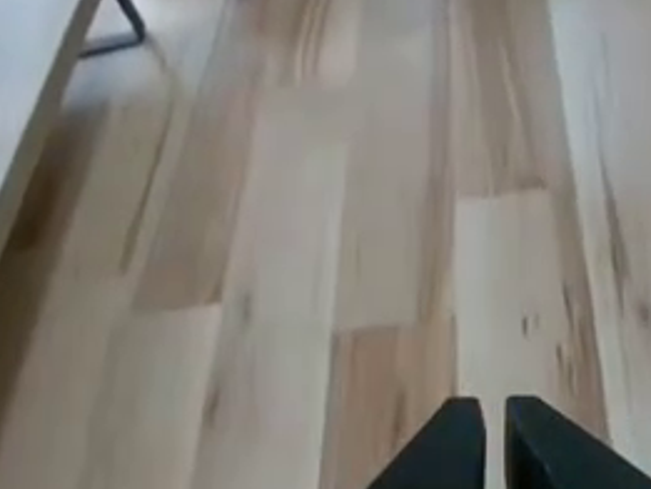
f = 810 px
* **deeper of the spot at 574,370 and the spot at 48,155:** The spot at 48,155
* **the spot at 8,417 distance from lens:** 12 in
* **the spot at 228,345 depth:** 11 in
* **the spot at 415,308 z-depth:** 11 in
* **the spot at 594,98 camera distance:** 12 in
* **the spot at 392,250 range from camera:** 11 in
